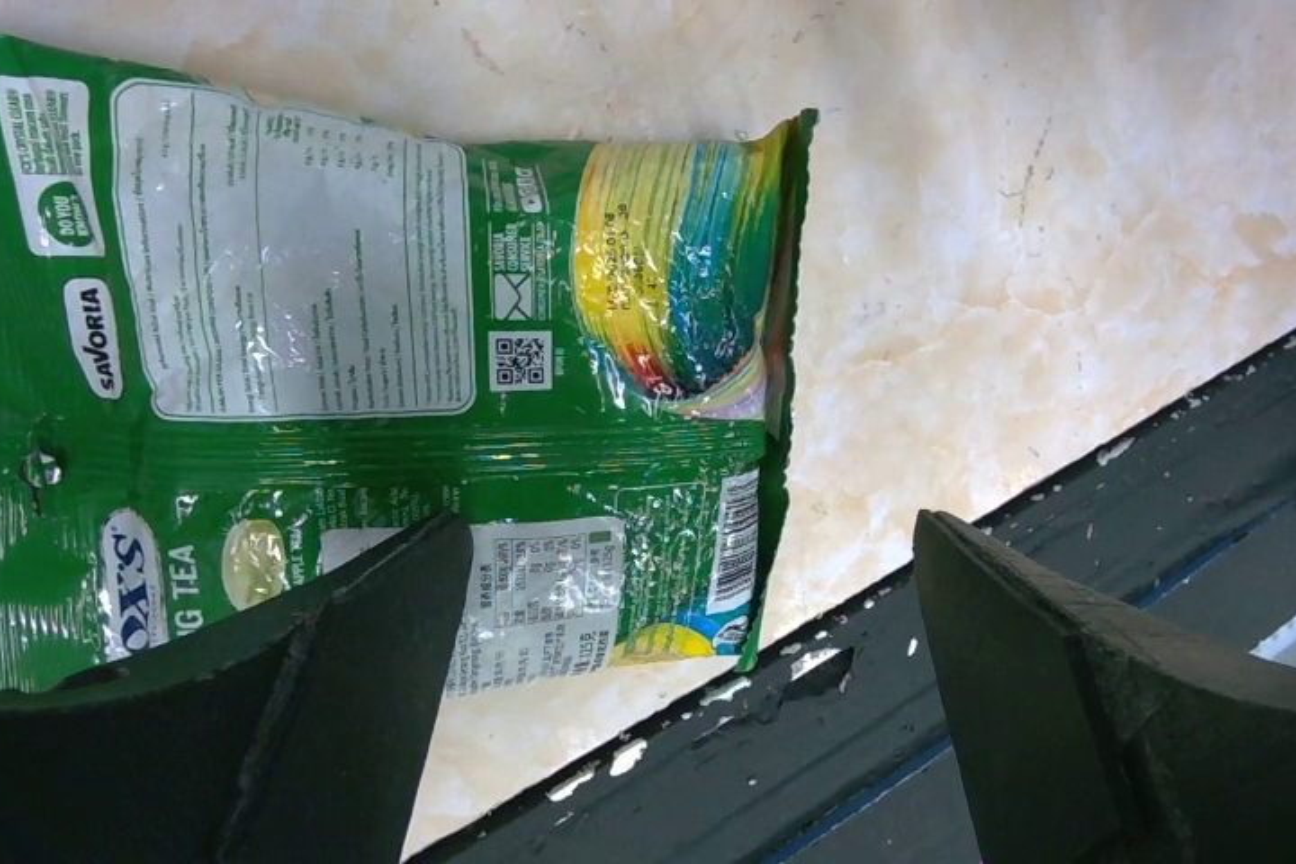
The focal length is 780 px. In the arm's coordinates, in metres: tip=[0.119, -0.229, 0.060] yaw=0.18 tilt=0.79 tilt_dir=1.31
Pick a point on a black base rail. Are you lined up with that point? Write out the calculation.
Black base rail: at (1174, 468)
Where the gripper would land if it went straight down: (653, 508)
Gap right in the picture ≈ 0.210 m
Gap up in the picture ≈ -0.015 m (as if seen from straight overhead; perspective puts the point's pixel above the landing spot)
Picture right, in the arm's axes = (cos(yaw), sin(yaw)) = (cos(0.18), sin(0.18)) = (0.984, 0.179)
Picture up, in the arm's axes = (-sin(yaw), cos(yaw)) = (-0.179, 0.984)
Move = gap right × picture right + gap up × picture up = 0.210 × (0.984, 0.179) + (-0.015) × (-0.179, 0.984) = (0.209, 0.023) m
Goal = tip + move = (0.119, -0.229) + (0.209, 0.023) = (0.328, -0.206) m
Length of the move = √(0.209² + 0.023²) = 0.210 m
Lined up (within 0.02 m)? 0.210 ≥ 0.02, so no
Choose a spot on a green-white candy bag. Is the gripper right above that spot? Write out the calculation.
Green-white candy bag: at (364, 344)
Where the gripper would land if it went straight down: (653, 508)
Gap right in the picture ≈ -0.055 m
Gap up in the picture ≈ 0.037 m
Picture right, in the arm's axes = (cos(yaw), sin(yaw)) = (cos(0.18), sin(0.18)) = (0.984, 0.179)
Picture up, in the arm's axes = (-sin(yaw), cos(yaw)) = (-0.179, 0.984)
Move = gap right × picture right + gap up × picture up = -0.055 × (0.984, 0.179) + 0.037 × (-0.179, 0.984) = (-0.061, 0.027) m
Goal = tip + move = (0.119, -0.229) + (-0.061, 0.027) = (0.058, -0.202) m
Length of the move = √((-0.061)² + 0.027²) = 0.067 m
Lined up (within 0.02 m)? 0.067 ≥ 0.02, so no
